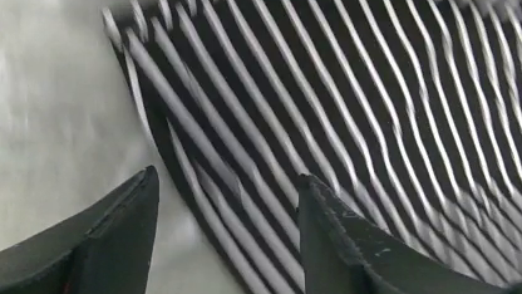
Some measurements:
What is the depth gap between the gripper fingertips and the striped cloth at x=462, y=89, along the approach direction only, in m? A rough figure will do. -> 0.09
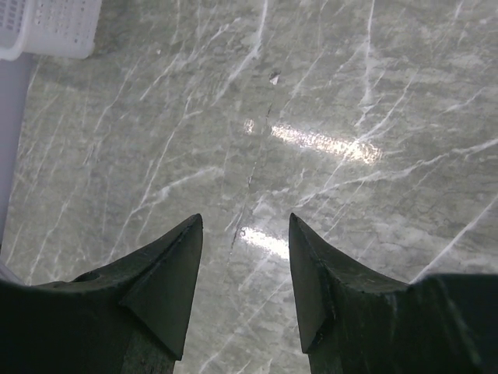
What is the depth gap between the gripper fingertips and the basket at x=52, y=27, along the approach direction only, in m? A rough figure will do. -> 0.31
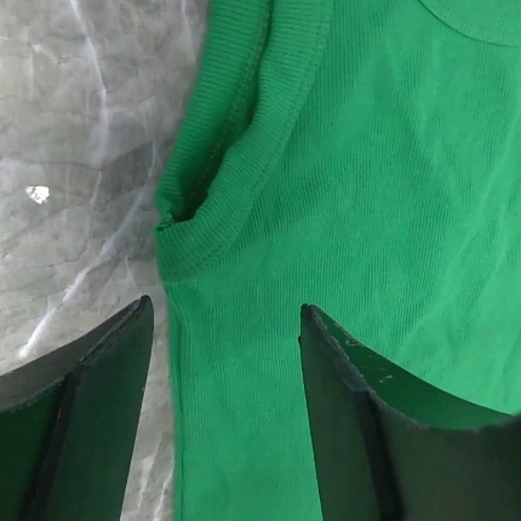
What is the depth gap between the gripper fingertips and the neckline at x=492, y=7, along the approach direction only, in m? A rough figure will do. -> 0.12
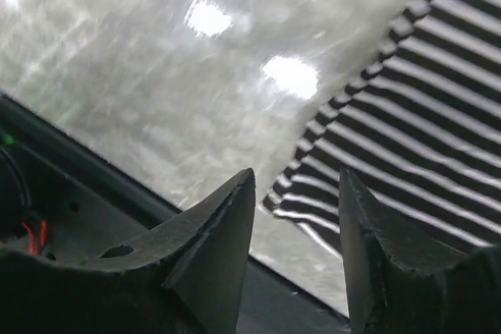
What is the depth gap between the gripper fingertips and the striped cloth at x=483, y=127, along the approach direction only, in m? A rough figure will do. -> 0.03
